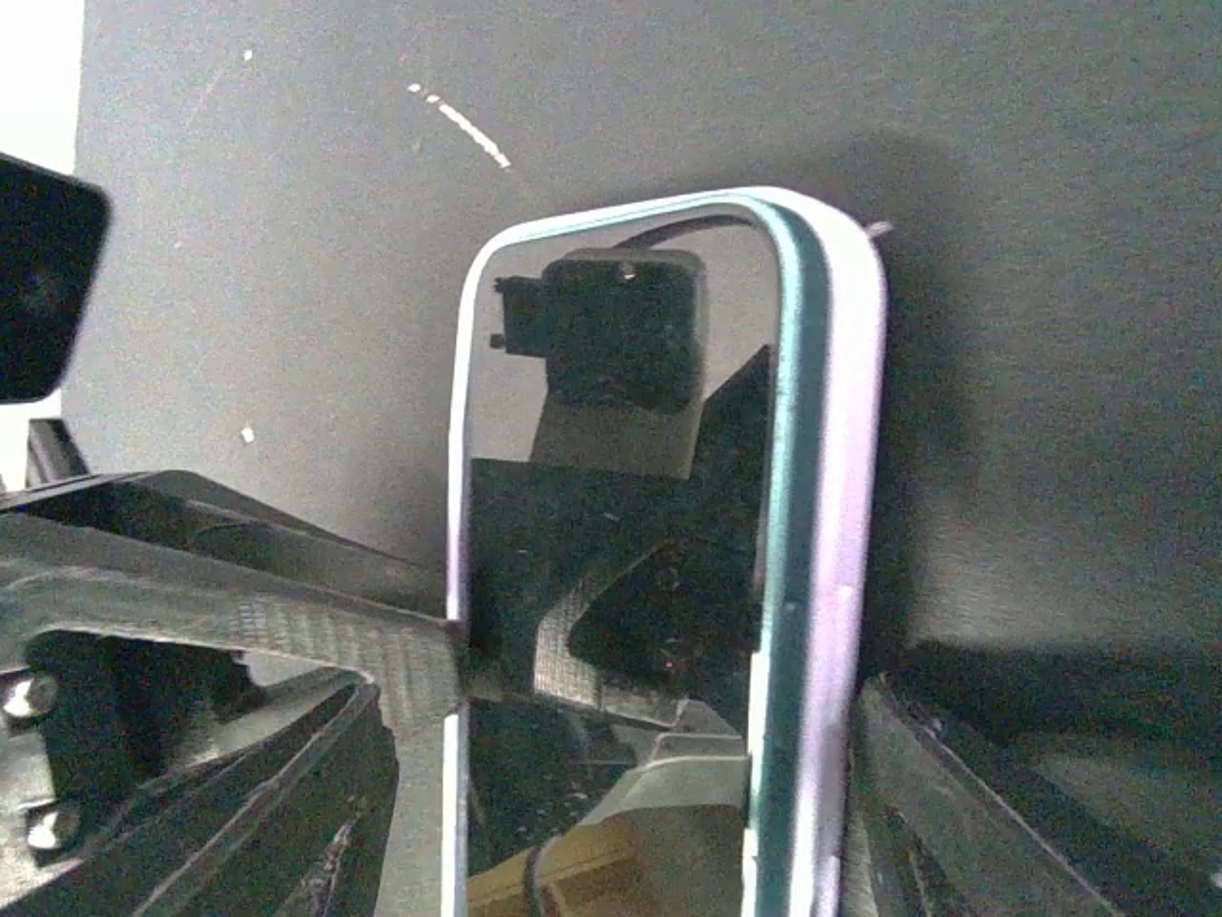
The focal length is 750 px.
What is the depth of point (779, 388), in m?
0.083
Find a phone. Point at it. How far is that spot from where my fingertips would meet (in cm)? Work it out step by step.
Where the fingertips would meet: at (624, 721), depth ≈ 9.6 cm
Phone: at (669, 363), depth ≈ 9.8 cm
Ahead = object depth - fingertip depth = 9.8 - 9.6 = 0.2 cm
Right of the fingertips ≈ 0.6 cm
Down from the fingertips ≈ -4.6 cm
Total distance = √(ahead² + right² + down²) = √(0.2² + 0.6² + (-4.6)²) = 4.6 cm
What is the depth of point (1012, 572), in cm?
8.5
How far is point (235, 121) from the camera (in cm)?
23.2
